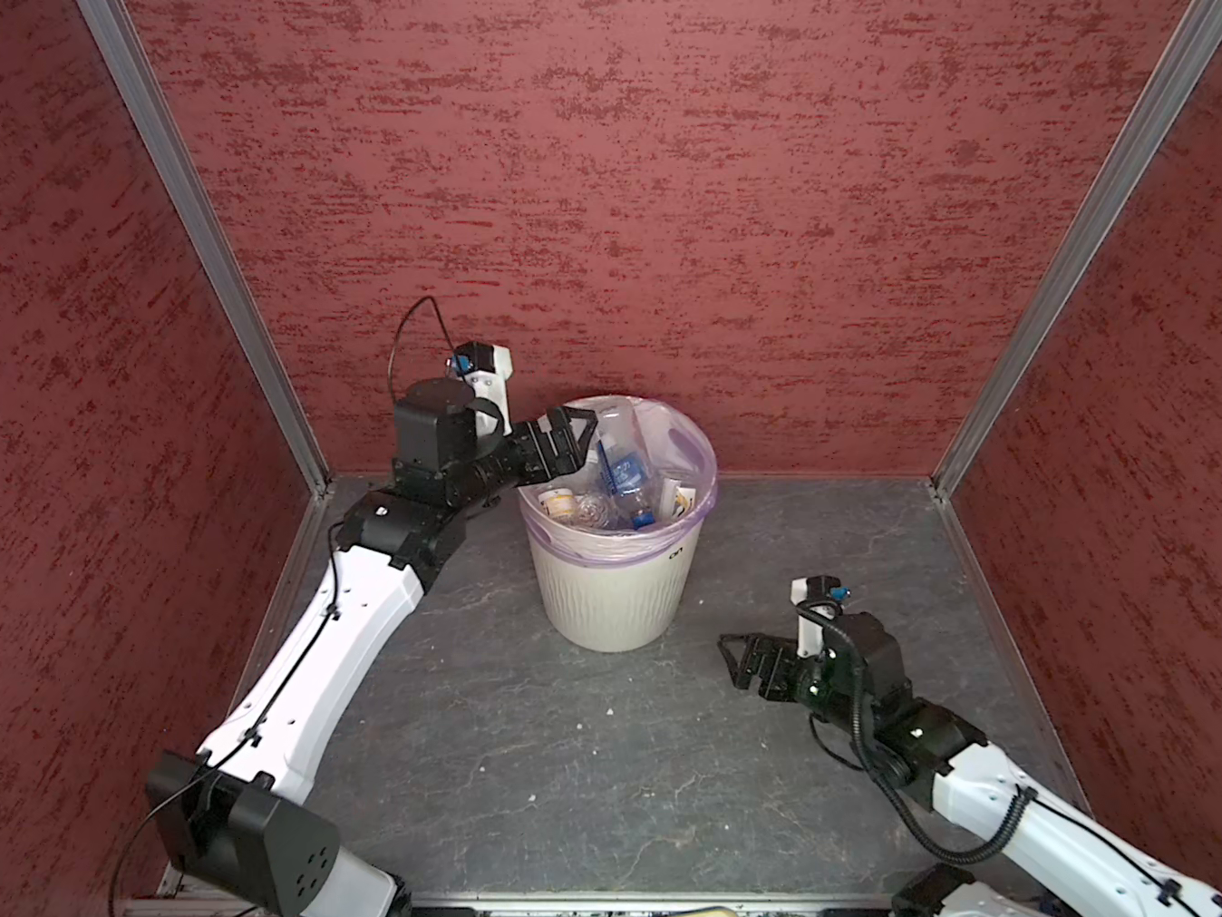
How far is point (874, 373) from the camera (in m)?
1.091
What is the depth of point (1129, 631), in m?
0.836
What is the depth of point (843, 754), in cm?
91.2
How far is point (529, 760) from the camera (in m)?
0.903
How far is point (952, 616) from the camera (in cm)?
105.3
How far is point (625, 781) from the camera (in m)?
0.884
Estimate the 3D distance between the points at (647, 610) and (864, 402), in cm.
55.4
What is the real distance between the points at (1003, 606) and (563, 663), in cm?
75.1
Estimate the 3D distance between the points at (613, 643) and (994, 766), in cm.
55.7
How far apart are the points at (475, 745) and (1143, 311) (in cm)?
103.3
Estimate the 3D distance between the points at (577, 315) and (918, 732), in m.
0.732
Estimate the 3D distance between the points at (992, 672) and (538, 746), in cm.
68.9
